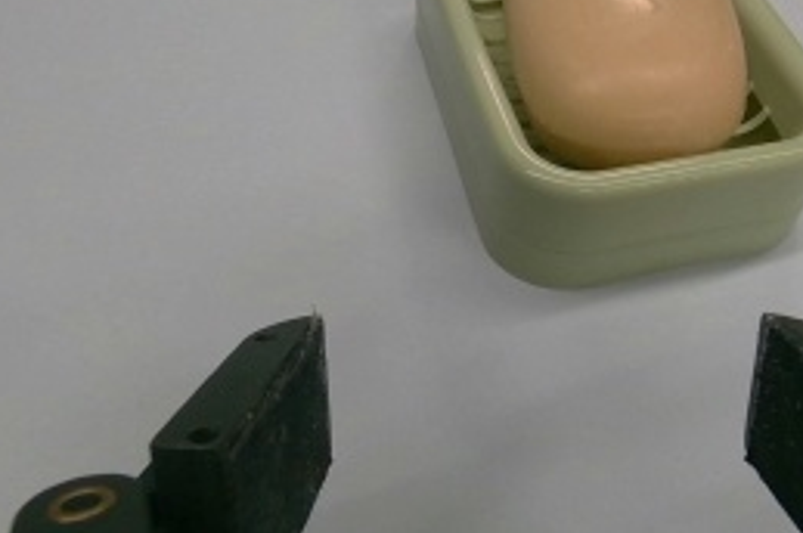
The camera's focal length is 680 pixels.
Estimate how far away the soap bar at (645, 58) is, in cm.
15.8
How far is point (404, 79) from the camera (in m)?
0.21
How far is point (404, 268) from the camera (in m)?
0.17
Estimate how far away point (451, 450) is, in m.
0.15
